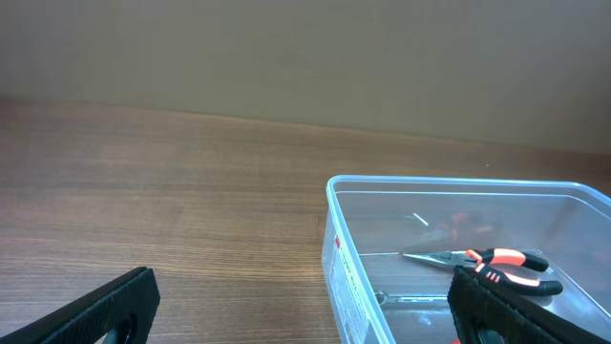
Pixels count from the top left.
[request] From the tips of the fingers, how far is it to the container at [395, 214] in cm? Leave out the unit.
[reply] 25.1
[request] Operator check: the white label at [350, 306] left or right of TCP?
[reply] right
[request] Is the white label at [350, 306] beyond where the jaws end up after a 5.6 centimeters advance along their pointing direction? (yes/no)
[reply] yes
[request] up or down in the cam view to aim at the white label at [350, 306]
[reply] down
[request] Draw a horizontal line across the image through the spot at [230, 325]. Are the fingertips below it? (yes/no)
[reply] no
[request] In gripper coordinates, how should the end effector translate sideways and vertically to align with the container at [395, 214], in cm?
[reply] 9.5 to the right, 11.1 down
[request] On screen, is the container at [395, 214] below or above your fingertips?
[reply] above
